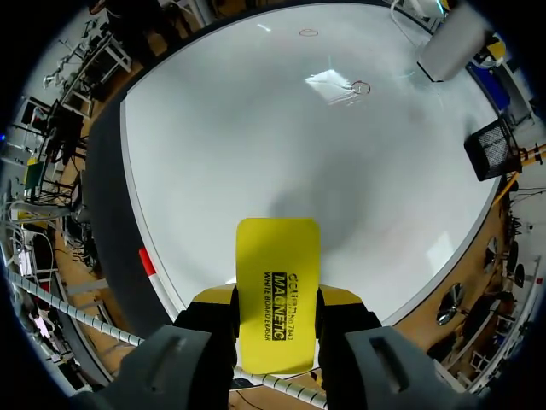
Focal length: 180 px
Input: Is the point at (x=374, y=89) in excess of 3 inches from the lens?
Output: yes
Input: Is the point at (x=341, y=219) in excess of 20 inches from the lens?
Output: no
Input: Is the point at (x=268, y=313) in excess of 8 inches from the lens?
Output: no
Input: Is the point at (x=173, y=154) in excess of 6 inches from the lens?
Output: yes
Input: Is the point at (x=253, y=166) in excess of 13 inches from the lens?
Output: no
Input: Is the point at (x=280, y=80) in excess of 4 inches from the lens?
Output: yes
